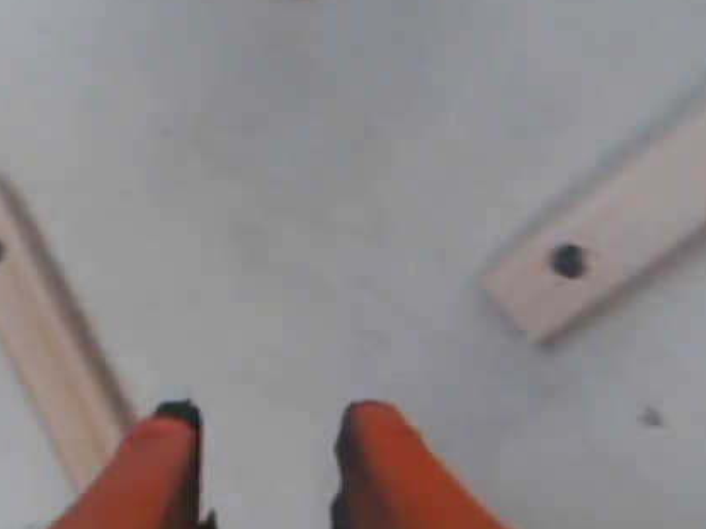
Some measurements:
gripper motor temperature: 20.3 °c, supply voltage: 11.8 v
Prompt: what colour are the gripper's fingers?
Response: orange-red with black

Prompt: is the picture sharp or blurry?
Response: it's pretty blurry, with soft edges all over.

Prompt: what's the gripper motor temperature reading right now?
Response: the gripper motor temperature reads 20.3 °c.

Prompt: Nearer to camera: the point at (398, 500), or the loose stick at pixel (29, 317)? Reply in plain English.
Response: The point at (398, 500), by the look of it.

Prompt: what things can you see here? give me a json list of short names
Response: ["wooden strip with a dark hole, on the right", "wooden strip on the left", "gripper fingers", "pale grey surface", "small dark speck"]

